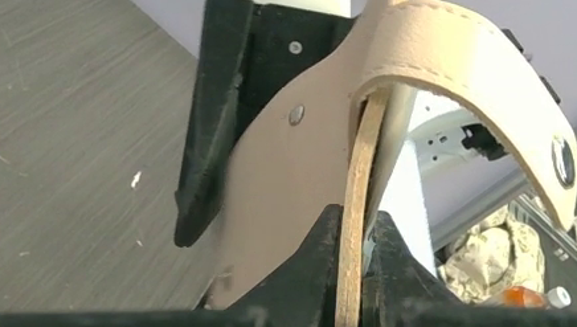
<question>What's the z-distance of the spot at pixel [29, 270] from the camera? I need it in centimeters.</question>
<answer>60 centimeters</answer>
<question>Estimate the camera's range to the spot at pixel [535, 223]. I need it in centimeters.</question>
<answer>136 centimeters</answer>
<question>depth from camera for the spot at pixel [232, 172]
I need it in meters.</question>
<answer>0.23 meters</answer>
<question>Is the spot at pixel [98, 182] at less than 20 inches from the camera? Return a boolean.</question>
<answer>false</answer>
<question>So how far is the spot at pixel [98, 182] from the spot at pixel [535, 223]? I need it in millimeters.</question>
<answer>1068 millimeters</answer>
